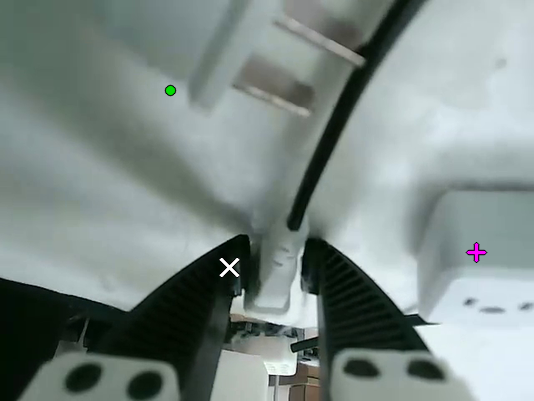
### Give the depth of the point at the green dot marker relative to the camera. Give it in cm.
7.0 cm

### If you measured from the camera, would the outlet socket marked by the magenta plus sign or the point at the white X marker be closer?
the outlet socket marked by the magenta plus sign

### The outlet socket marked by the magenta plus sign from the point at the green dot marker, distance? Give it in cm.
7.0 cm

